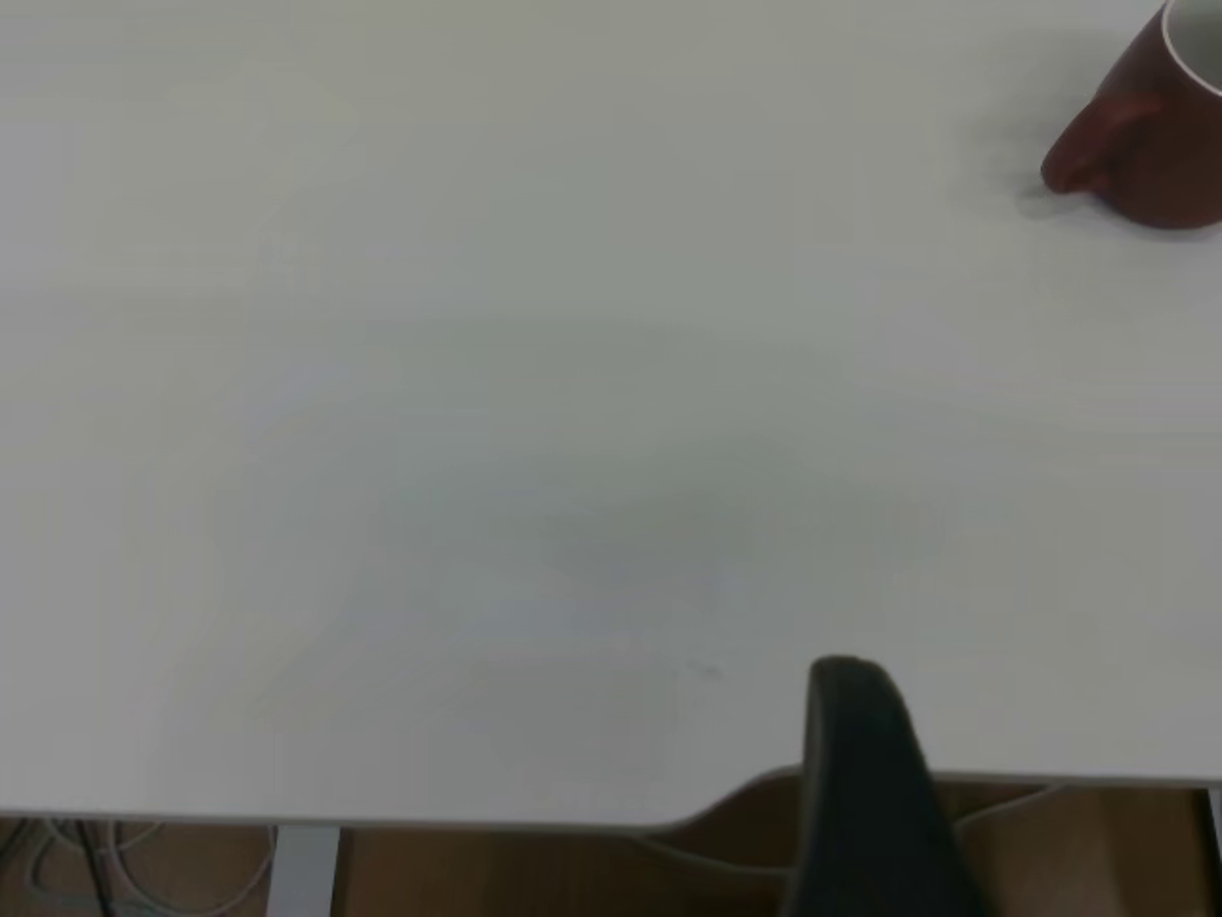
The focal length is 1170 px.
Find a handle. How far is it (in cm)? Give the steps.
Position in the image: (1083, 151)
Endpoints: (1059, 191), (1132, 93)
Size in the image = √((1132 - 1059)² + (191 - 93)²) = 122 px
True size ≈ 5.8 cm
Depth = focal length × true size / size in the image = 1170 × 5.8 / 122 = 55.6 cm
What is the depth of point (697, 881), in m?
1.16
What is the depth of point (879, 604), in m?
0.50
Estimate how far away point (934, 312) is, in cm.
56.7
